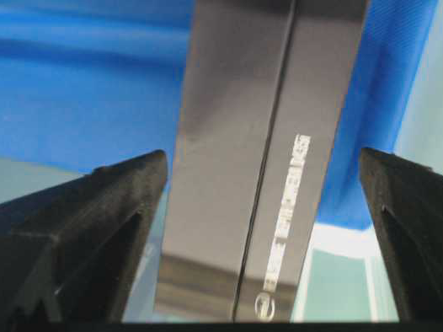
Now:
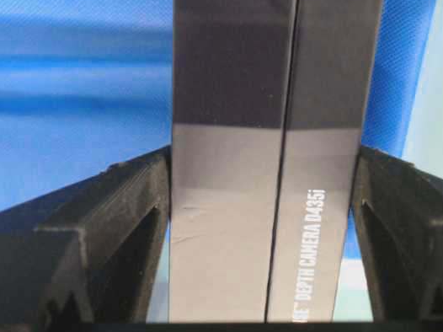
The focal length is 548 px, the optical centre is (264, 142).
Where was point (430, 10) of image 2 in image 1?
[435, 0]
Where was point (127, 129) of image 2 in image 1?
[144, 87]
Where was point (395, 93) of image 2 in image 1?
[396, 74]
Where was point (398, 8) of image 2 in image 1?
out of view
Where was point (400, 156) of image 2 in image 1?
[395, 135]
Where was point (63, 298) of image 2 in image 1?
on the gripper
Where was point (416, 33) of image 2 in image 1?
[420, 20]
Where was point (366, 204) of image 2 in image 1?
on the gripper
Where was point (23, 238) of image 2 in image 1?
on the gripper
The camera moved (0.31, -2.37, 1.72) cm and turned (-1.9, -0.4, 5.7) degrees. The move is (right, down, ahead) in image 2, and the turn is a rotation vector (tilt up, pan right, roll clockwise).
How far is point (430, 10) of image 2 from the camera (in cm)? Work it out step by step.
Match in image 1: (435, 0)
Lens distortion: small
With the camera's turn undone = (435, 0) rotated by (1.9, 0.4, -5.7) degrees = (425, -37)
Parallax in y = -37 − 10 = -47 px
Pixels from centre = -37 − 142 = -179 px
Depth = (focal length × move down − pixels from centre × move ahead) ÷ parallax = (548 × (-2.37) − (-179) × 1.72) ÷ (-47) = (-1298.76 − (-307.88)) ÷ (-47) = -990.88 ÷ (-47) = 21.1 cm
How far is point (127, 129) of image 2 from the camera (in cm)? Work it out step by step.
Match in image 1: (144, 87)
Lens distortion: small
With the camera's turn undone = (144, 87) rotated by (1.9, 0.4, -5.7) degrees = (142, 81)
Parallax in y = 81 − 129 = -48 px
Pixels from centre = 81 − 142 = -61 px
Depth = (focal length × move down − pixels from centre × move ahead) ÷ parallax = (548 × (-2.37) − (-61) × 1.72) ÷ (-48) = (-1298.76 − (-104.92)) ÷ (-48) = -1193.84 ÷ (-48) = 24.9 cm
